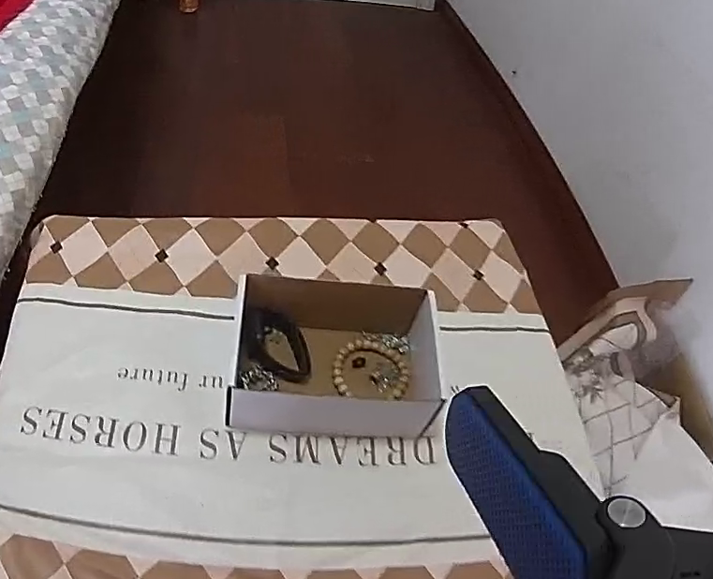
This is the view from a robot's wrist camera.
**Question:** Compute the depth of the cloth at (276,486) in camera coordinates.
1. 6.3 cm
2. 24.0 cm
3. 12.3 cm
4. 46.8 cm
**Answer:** 4

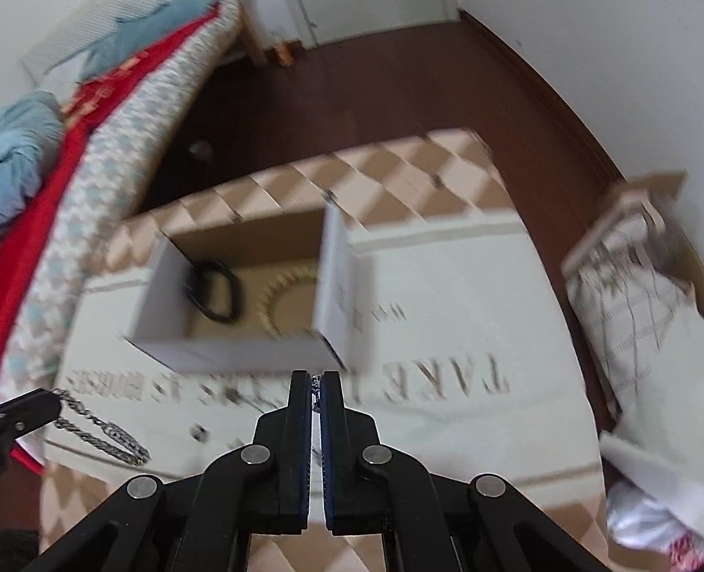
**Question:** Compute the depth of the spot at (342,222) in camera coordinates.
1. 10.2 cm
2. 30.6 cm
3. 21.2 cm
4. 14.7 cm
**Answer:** 2

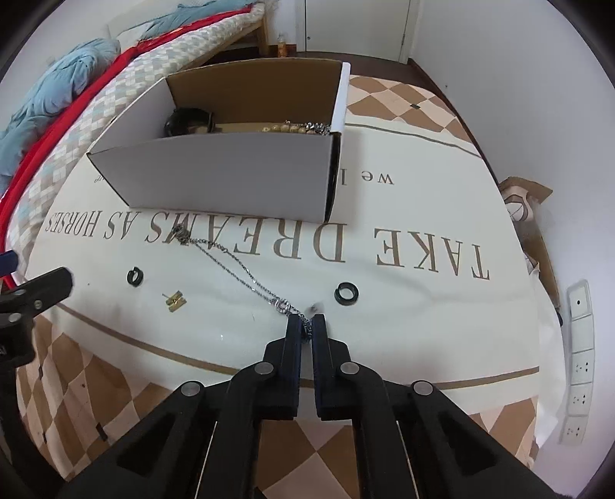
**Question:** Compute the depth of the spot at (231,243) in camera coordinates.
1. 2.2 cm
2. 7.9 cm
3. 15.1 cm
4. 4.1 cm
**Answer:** 3

